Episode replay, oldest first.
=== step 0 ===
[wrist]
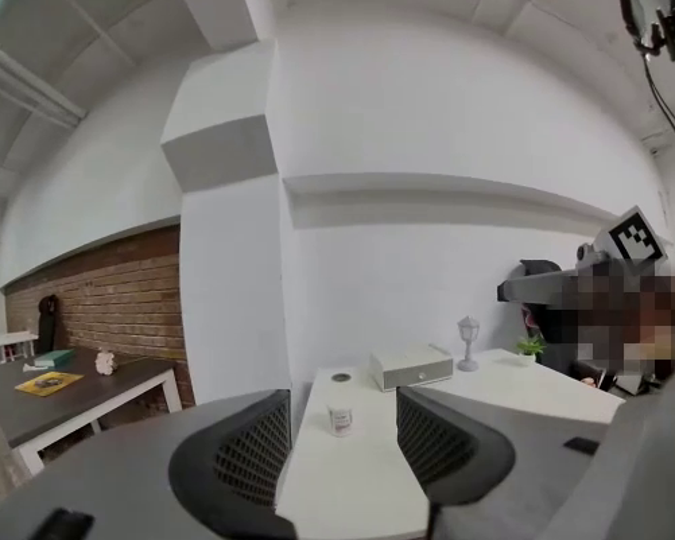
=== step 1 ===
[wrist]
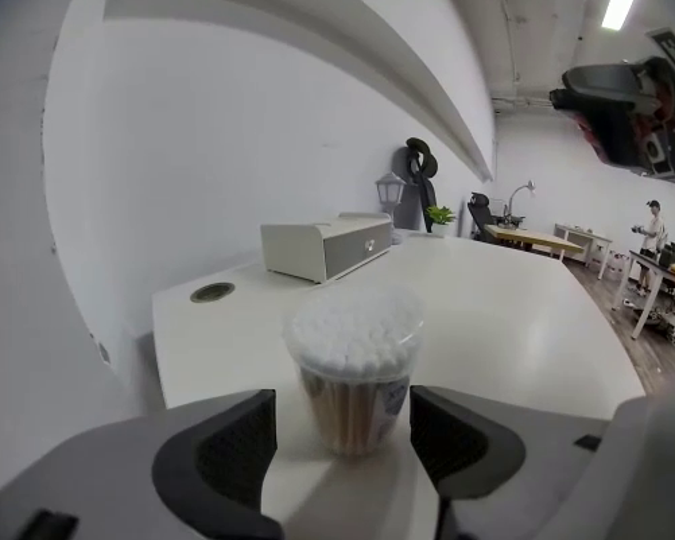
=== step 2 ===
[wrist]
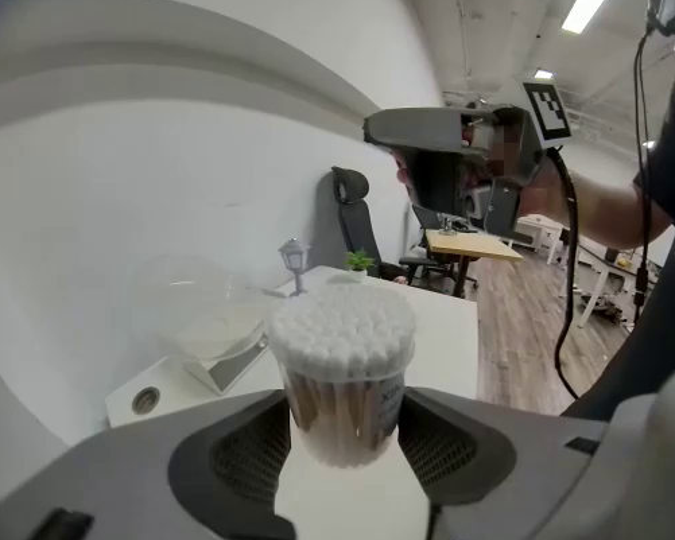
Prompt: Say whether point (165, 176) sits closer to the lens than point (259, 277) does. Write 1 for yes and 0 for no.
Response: 1

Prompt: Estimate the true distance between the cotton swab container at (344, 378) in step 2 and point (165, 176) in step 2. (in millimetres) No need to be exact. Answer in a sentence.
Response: Taking depth into account, the cotton swab container at (344, 378) in step 2 and point (165, 176) in step 2 are 581 mm apart.

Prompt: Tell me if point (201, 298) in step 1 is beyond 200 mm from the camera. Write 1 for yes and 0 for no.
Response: 1

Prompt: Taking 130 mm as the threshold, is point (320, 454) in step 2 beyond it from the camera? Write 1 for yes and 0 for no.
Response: 0

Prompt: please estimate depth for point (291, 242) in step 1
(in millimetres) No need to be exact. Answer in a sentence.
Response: The distance between the camera and point (291, 242) in step 1 comes out to 305 mm.

